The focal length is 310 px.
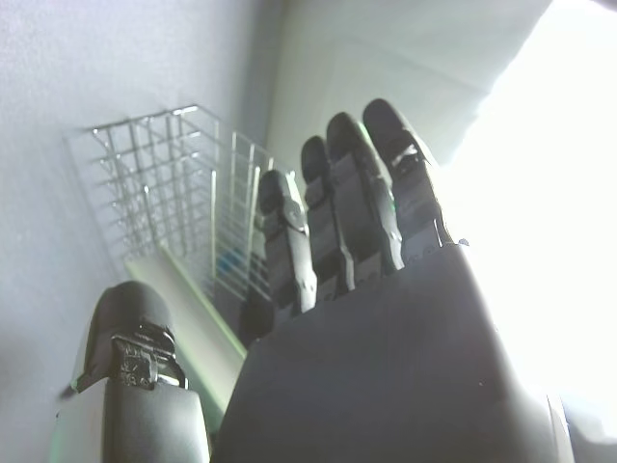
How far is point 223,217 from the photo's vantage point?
1.660ft

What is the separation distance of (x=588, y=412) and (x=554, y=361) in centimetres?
15.2

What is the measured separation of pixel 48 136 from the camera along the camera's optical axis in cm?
26.4

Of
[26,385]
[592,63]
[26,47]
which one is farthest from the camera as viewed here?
[26,385]

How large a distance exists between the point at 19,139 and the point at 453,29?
0.424 metres

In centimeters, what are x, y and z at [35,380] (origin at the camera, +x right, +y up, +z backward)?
(-37.7, -18.2, -39.4)

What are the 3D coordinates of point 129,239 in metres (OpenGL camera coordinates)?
(-0.248, 0.000, -0.393)

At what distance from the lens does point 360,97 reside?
410 mm

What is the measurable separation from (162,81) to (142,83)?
21mm

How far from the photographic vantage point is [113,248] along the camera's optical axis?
1.248 feet

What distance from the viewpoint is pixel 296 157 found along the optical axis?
1.618 feet

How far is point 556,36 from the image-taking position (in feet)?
0.993

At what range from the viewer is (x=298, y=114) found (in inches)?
17.97

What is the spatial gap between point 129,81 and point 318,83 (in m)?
0.228

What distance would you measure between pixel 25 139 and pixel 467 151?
44.6 cm

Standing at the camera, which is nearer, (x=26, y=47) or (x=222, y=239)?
(x=26, y=47)

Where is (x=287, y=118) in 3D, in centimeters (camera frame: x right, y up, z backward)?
(-5.8, 18.2, -46.6)

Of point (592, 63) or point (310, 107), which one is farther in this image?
point (310, 107)

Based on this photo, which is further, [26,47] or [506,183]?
[506,183]

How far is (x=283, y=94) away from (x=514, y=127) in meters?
0.303

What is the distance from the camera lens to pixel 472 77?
349 mm

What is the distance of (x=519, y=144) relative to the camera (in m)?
0.364

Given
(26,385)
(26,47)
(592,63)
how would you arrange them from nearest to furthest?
1. (26,47)
2. (592,63)
3. (26,385)
